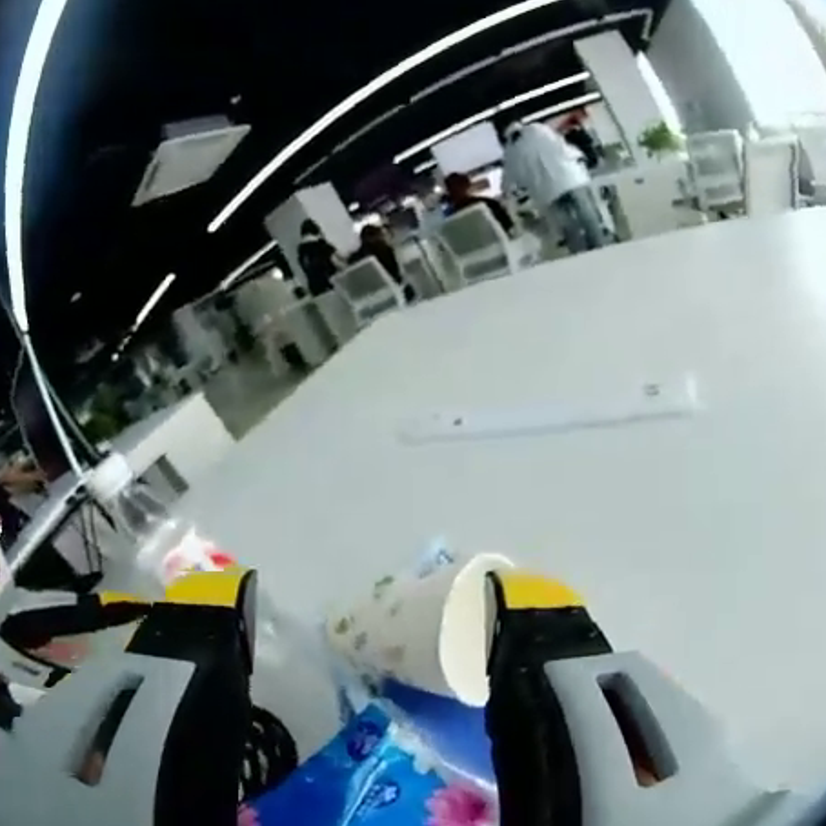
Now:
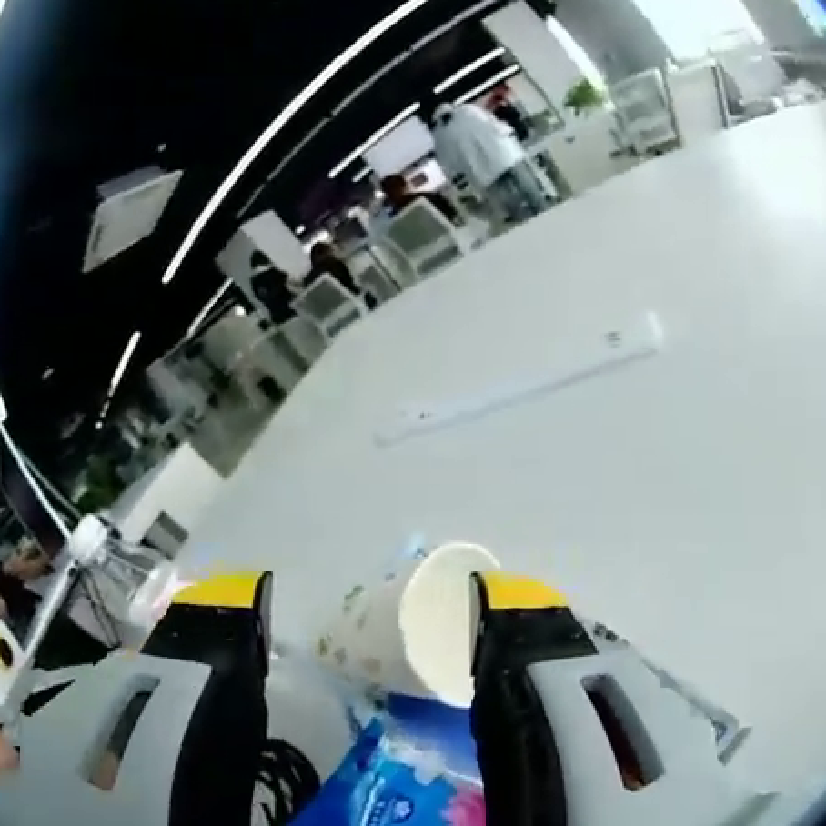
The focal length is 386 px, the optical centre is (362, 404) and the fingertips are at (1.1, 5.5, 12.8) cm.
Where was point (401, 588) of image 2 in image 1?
[445, 587]
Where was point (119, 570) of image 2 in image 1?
[117, 506]
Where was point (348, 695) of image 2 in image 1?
[343, 677]
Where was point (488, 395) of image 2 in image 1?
[522, 417]
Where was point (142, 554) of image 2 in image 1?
[147, 495]
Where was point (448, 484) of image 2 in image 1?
[473, 495]
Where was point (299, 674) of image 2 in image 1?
[298, 652]
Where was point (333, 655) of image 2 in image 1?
[353, 638]
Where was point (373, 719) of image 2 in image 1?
[370, 705]
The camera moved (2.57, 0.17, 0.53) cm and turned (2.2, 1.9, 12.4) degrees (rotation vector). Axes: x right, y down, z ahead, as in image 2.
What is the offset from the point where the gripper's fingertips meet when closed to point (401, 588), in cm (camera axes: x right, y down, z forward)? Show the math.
Match in image 1: (445, 587)
Lens distortion: too large to triangulate
Depth ≈ 12.1 cm
Right of the camera ≈ 1.3 cm
Down from the camera ≈ 6.3 cm
From the fingertips = (right, down, depth) − fingertips = (1.3, 6.3, 12.1) − (1.1, 5.5, 12.8) = (0.2, 0.8, -0.7) cm
Is that point where the fingertips would close? yes
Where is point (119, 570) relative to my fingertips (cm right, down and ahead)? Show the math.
Match in image 1: (117, 506)
Lens distortion: too large to triangulate
Depth ≈ 19.3 cm
Right of the camera ≈ -15.5 cm
Down from the camera ≈ 10.6 cm
From the fingertips = (right, down, depth) − fingertips = (-15.5, 10.6, 19.3) − (1.1, 5.5, 12.8) = (-16.6, 5.1, 6.5) cm
Is that point where the fingertips would close? no
